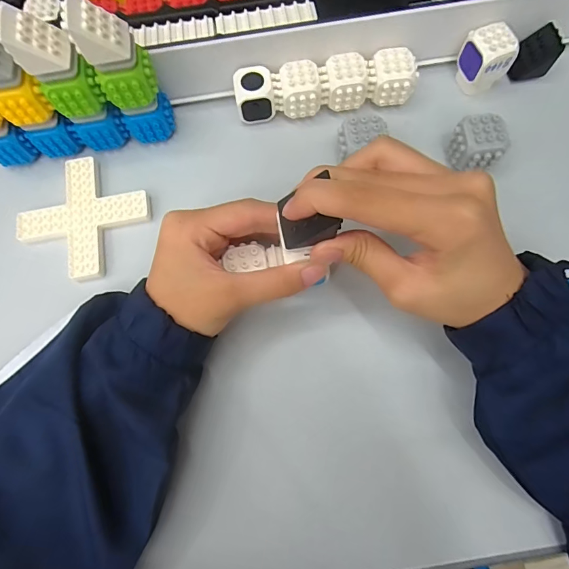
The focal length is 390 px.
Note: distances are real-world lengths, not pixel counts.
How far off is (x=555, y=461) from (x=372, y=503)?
0.351 ft

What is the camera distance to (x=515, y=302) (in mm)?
191

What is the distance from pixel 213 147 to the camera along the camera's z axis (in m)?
0.330

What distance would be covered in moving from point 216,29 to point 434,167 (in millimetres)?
215

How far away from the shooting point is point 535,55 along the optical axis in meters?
0.315

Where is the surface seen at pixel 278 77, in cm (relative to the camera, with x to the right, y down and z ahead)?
(-0.5, -16.5, 30.7)

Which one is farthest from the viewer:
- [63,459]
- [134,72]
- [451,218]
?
[134,72]

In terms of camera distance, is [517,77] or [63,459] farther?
[517,77]

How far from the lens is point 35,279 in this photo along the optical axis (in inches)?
14.37

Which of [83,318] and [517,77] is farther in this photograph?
[517,77]

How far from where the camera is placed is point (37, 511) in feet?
0.679

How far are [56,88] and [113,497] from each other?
0.861 feet

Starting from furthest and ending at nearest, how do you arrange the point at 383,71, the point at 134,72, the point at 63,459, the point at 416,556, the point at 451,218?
1. the point at 383,71
2. the point at 134,72
3. the point at 416,556
4. the point at 63,459
5. the point at 451,218

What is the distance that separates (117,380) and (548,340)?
0.229 meters

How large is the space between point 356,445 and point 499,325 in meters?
0.123

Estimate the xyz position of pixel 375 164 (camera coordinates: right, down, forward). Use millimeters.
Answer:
(49, -65, 208)

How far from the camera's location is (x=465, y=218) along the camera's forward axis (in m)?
0.167

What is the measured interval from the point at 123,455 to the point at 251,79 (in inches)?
10.97

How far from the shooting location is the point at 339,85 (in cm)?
30.1

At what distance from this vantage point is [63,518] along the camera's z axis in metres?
0.211

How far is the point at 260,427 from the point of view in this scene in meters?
0.263

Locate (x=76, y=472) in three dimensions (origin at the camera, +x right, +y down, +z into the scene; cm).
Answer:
(-11.5, 10.4, 21.3)
